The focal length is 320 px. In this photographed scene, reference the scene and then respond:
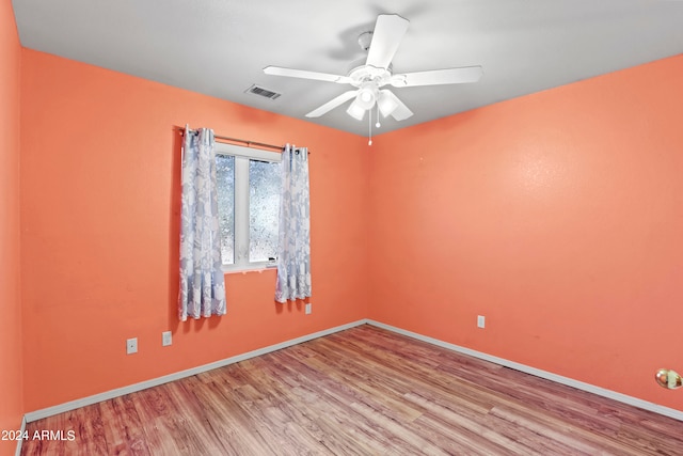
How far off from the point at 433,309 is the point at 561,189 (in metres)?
1.75

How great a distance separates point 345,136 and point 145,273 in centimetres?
270

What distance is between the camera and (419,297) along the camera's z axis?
3766 mm

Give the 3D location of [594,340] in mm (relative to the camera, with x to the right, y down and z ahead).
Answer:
(2031, 898, 2564)

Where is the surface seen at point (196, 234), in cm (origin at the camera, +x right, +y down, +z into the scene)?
(-126, 6, 280)

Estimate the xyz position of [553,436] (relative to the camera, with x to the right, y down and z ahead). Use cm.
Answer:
(135, 133, 205)

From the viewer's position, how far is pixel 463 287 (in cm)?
337

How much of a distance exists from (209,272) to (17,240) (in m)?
1.24

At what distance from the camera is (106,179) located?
8.02ft

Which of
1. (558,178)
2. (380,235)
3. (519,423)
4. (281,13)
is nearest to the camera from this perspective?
(281,13)

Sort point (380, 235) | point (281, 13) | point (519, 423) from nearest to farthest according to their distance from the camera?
point (281, 13) → point (519, 423) → point (380, 235)

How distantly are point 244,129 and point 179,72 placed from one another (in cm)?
80

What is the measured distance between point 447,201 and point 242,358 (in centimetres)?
268

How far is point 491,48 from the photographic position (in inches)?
84.0

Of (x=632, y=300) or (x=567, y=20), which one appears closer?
(x=567, y=20)

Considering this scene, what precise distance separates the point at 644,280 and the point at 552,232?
0.67 meters

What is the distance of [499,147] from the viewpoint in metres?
3.09

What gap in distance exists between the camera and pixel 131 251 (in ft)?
8.38

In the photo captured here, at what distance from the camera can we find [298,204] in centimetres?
351

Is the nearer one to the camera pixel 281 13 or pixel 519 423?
pixel 281 13

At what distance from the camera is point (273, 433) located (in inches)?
82.4

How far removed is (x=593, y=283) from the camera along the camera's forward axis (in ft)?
8.43

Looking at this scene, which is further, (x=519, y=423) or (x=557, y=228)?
(x=557, y=228)
